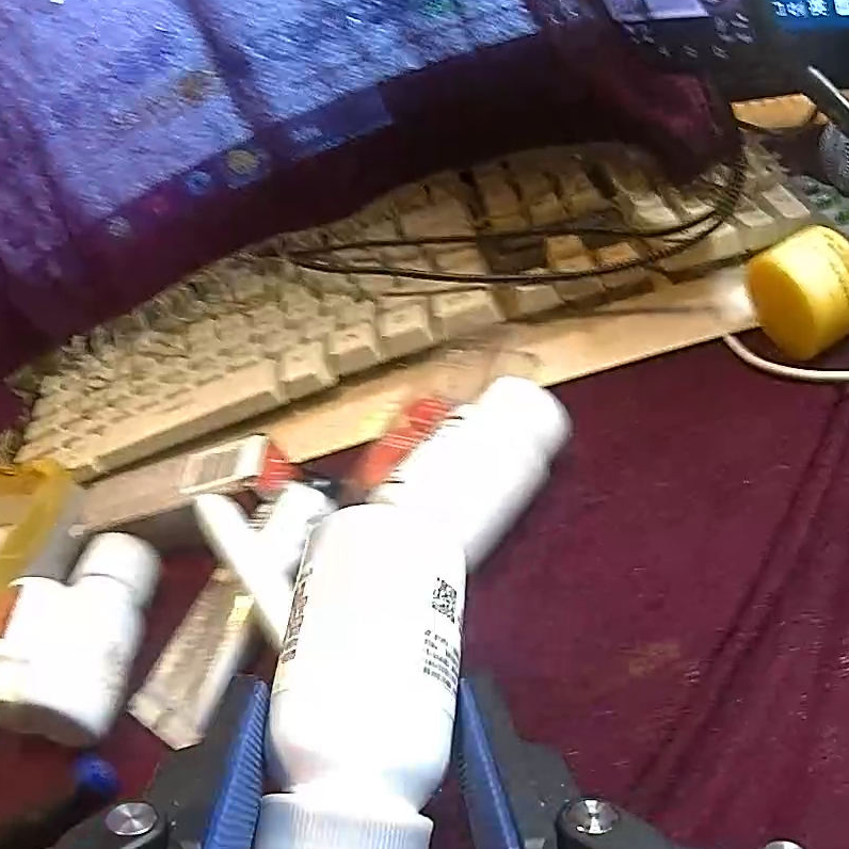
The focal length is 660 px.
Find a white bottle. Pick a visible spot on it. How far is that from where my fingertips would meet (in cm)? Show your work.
Where the fingertips would meet: pixel (363, 703), depth ~ 12.9 cm
White bottle: pixel (369, 662), depth ~ 10.7 cm
Ahead = object depth - fingertip depth = 10.7 - 12.9 = -2.2 cm
Right of the fingertips ~ 0.1 cm
Down from the fingertips ~ -1.3 cm
Straight-line distance = sqrt(ahead**2 + right**2 + down**2) = sqrt((-2.2)**2 + 0.1**2 + (-1.3)**2) = 2.6 cm
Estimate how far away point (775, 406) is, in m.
0.18
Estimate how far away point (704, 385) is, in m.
0.20
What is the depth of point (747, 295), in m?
0.20
